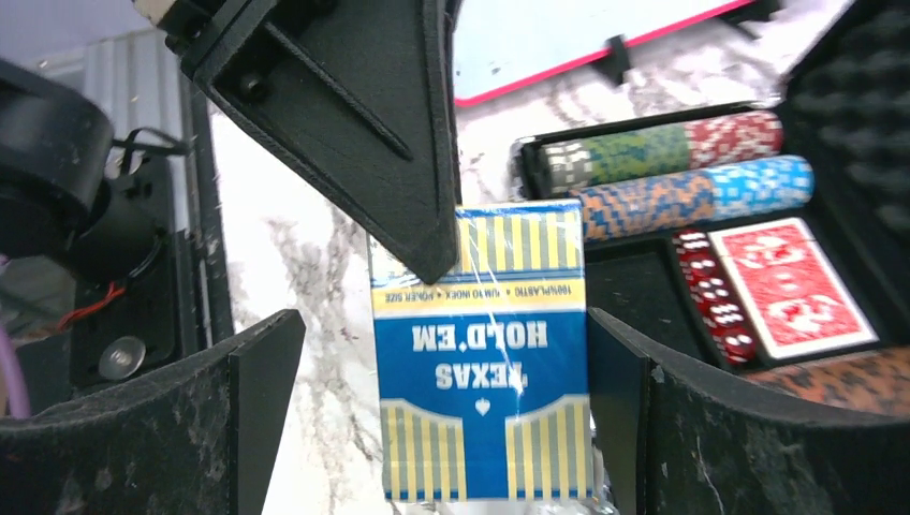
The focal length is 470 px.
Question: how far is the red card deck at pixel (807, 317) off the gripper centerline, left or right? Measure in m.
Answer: right 0.222

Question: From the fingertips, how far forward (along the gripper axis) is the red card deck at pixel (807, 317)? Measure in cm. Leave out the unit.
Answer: 7.5

